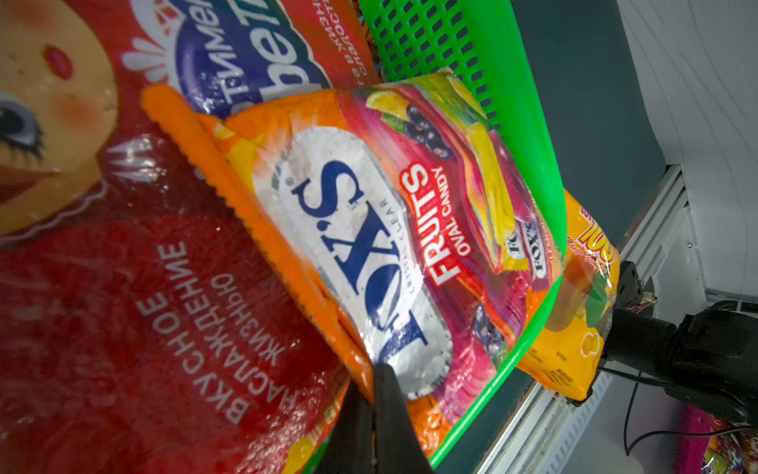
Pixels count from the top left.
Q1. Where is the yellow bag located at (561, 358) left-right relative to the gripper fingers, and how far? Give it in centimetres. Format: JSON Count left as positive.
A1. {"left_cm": -14.4}

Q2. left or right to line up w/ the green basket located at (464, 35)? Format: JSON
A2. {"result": "right"}

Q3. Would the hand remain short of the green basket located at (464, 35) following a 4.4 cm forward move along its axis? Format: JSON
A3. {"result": true}

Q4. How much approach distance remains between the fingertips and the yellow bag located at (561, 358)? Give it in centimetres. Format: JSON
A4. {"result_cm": 7.8}

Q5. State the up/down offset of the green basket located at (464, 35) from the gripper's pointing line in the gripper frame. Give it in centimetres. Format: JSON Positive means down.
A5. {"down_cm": -11.0}

